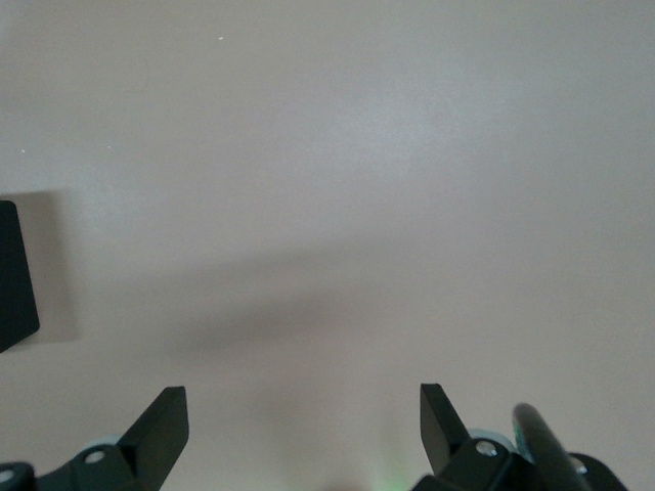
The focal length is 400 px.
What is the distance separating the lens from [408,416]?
2.175ft

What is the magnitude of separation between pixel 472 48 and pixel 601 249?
36.1cm

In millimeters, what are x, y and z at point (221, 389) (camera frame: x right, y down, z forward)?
(-185, 242, 671)

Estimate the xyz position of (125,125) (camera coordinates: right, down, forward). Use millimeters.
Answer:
(-316, -188, 607)

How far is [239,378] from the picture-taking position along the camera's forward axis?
2.185 ft

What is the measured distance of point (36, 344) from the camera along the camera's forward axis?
67.3cm

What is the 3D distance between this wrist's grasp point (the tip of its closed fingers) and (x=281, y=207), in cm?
47.3

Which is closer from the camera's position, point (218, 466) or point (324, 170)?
point (324, 170)

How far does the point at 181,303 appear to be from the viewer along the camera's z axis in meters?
0.649

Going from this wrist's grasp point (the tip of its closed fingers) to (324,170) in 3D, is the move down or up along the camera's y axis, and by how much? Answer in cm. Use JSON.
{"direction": "up", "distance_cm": 17.7}

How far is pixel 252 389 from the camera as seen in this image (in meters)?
0.668

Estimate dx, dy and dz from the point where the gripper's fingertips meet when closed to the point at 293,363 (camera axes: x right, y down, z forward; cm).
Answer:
(-5.0, 13.4, 49.3)

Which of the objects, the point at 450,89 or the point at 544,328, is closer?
the point at 450,89

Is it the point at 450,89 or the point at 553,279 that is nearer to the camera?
the point at 450,89

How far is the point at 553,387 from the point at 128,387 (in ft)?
2.344

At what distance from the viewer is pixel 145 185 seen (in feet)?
2.037

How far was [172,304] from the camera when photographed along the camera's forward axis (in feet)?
2.134

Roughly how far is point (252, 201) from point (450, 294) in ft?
1.131

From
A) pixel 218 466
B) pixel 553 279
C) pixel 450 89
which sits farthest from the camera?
pixel 218 466

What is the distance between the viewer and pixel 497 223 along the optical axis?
0.605 m

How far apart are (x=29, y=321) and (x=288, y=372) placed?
0.431 meters

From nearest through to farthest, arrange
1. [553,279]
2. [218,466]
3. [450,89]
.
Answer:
[450,89] < [553,279] < [218,466]

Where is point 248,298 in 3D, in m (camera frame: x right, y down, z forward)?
(-0.133, 0.083, 0.642)

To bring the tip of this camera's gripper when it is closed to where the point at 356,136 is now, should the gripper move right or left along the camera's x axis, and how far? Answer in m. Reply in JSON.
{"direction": "right", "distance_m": 0.051}

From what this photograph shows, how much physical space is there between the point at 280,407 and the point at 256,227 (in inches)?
12.17

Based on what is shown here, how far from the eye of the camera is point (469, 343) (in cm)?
63.7

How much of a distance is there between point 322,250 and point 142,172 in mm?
308
